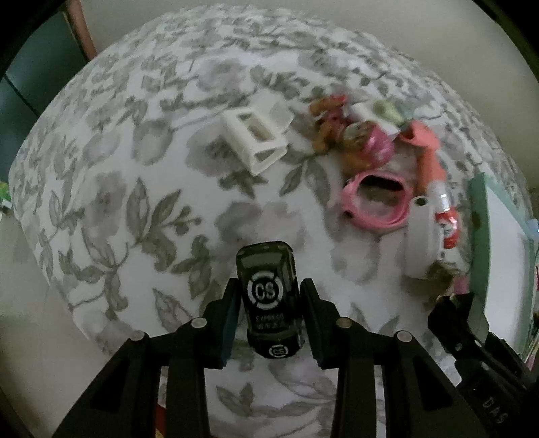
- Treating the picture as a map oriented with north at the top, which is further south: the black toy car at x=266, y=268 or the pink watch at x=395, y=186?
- the black toy car
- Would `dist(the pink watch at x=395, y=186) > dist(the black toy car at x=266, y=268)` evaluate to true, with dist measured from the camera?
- yes
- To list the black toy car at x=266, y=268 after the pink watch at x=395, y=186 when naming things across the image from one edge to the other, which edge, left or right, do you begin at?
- right
